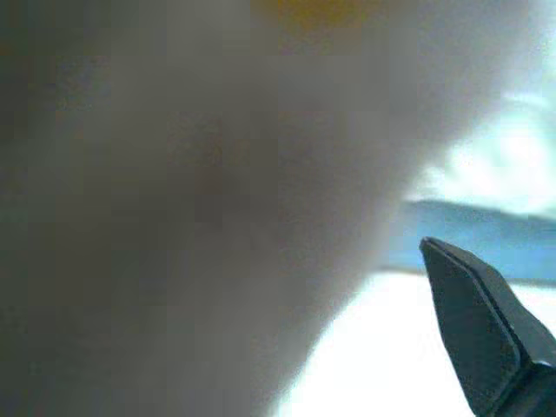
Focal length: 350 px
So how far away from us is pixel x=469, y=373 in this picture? Roughly 8 cm
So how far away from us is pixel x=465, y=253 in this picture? Roughly 9 cm
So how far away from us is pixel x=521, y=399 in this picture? Roughly 7 cm
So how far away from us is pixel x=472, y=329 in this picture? Roughly 8 cm
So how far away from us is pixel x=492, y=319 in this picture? Roughly 8 cm
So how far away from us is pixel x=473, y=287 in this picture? Roughly 8 cm
